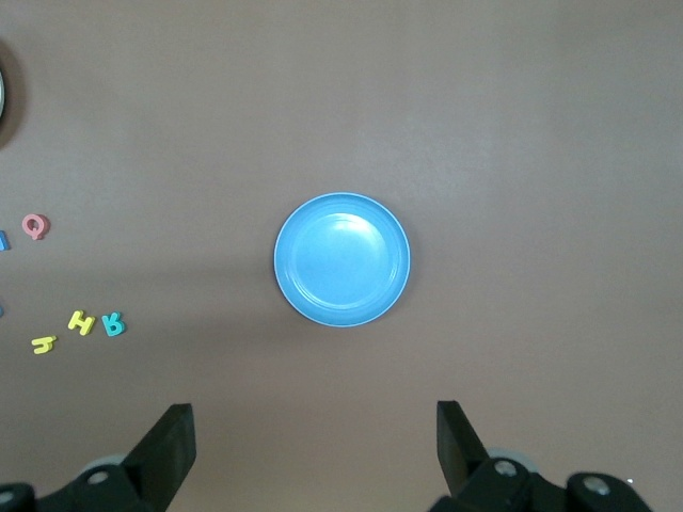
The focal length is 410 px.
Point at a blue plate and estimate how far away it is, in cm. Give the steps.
Location: (343, 250)
Endpoints: (274, 260), (409, 260)
Size in the image = 409 - 274 = 135 px
Physical size ~ 19.6 cm
Distance = focal length * physical size / size in the image = 410 * 19.6 / 135 = 59.5 cm
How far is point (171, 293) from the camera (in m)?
0.632
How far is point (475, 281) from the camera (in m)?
0.622
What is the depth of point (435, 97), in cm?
59.4
